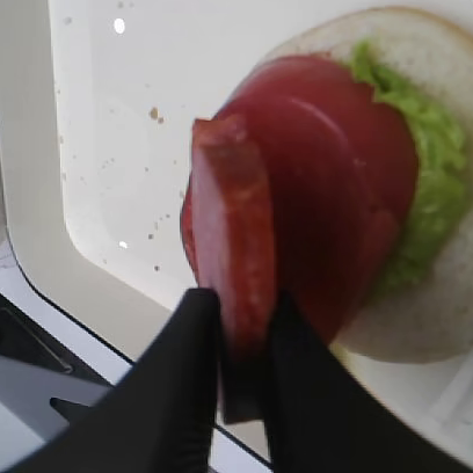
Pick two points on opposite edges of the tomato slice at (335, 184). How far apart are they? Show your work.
Real span ≈ 5.8 cm
Endpoints: (288, 56), (371, 283)
Span in pixels = √((371 − 288)² + (283 − 56)²) = 242 px
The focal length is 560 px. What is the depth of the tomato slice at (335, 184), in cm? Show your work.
Distance = focal length × real span ÷ span in pixels = 560 × 5.8 ÷ 242 = 13.4 cm
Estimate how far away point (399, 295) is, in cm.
13.5
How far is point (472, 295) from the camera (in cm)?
12.8
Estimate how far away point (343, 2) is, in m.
0.146
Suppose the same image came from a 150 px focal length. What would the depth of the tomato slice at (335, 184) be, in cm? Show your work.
Distance = focal length × real span ÷ span in pixels = 150 × 5.8 ÷ 242 = 3.6 cm
